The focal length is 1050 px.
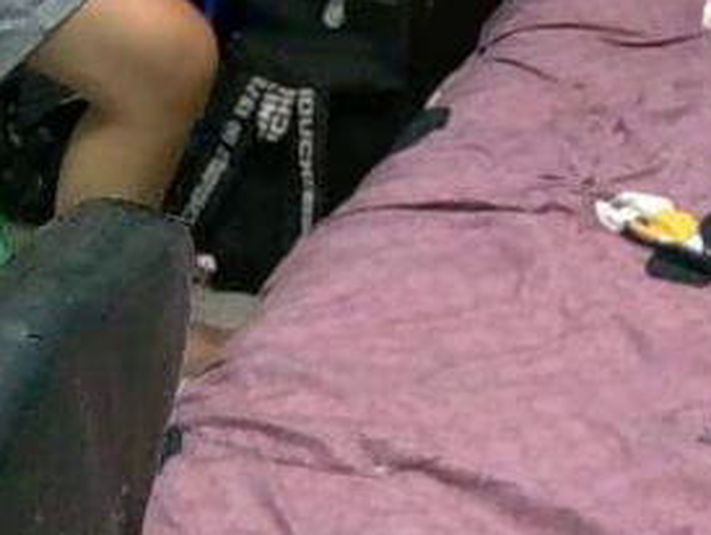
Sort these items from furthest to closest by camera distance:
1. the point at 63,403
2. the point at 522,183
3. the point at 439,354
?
the point at 522,183
the point at 439,354
the point at 63,403

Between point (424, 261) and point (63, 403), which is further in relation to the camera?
point (424, 261)

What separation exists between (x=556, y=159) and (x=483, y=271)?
176mm

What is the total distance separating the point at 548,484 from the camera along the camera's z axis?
0.577m

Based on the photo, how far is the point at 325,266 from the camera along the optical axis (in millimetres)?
778

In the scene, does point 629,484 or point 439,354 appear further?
point 439,354

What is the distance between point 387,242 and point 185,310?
2.272 feet

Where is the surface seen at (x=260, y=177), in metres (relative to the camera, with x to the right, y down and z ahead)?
(-0.112, -0.108, 1.285)

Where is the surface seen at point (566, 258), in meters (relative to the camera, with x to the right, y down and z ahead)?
(0.155, -0.006, 0.769)

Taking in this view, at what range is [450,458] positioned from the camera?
59.1 cm

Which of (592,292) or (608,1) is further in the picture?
(608,1)

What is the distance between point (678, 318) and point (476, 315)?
137 millimetres

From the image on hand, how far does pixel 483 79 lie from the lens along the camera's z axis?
100.9 centimetres

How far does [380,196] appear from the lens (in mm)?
863

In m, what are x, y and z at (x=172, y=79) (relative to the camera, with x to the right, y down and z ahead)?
(-0.168, -0.174, 0.987)

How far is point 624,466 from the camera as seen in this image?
593mm

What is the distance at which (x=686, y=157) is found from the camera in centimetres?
87.8

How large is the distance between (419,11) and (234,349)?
0.667 m

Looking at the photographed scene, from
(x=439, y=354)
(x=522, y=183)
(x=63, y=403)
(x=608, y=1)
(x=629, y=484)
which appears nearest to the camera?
(x=63, y=403)

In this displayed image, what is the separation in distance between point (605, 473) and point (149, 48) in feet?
1.937

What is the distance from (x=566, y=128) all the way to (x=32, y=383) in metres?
0.893

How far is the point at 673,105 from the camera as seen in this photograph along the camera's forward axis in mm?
950

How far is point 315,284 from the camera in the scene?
75.6 centimetres
